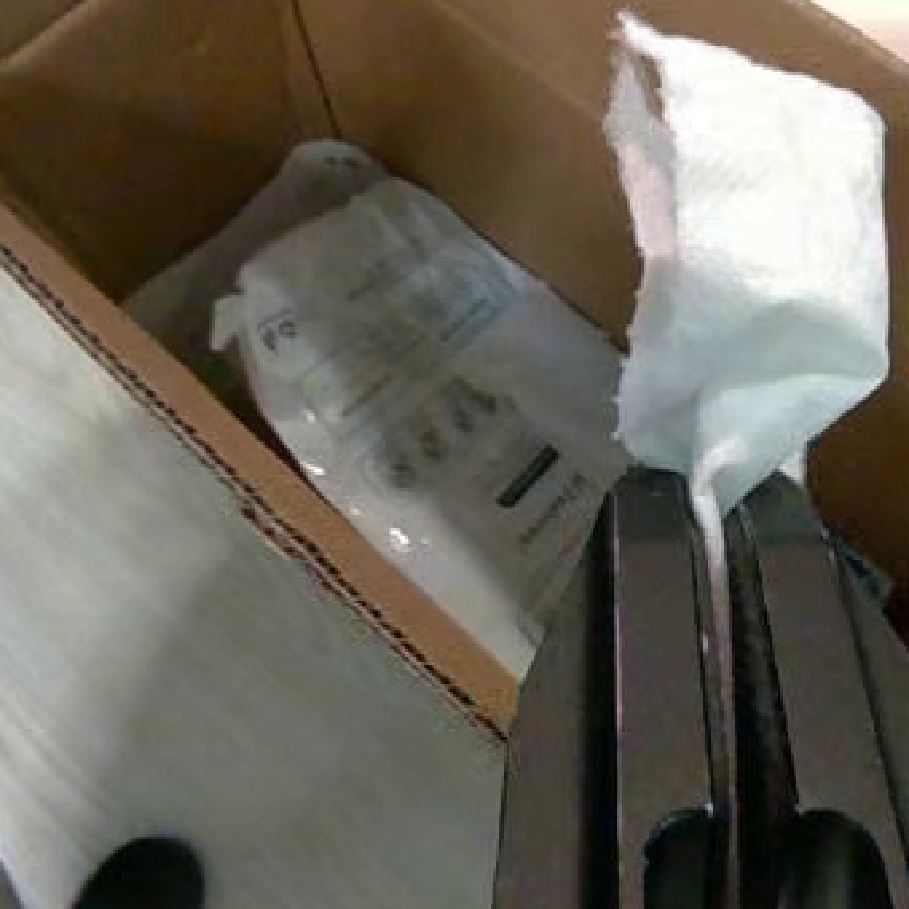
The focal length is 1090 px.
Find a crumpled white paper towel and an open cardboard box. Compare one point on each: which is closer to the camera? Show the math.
Crumpled white paper towel: pixel (746, 277), depth ≈ 8.7 cm
Open cardboard box: pixel (419, 54), depth ≈ 45.8 cm
Comparison: 8.7 < 45.8
Answer: crumpled white paper towel
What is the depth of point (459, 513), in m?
0.475
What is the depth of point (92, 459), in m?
0.656
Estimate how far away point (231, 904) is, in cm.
56.7
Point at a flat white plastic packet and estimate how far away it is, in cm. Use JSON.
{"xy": [408, 400], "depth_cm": 49.1}
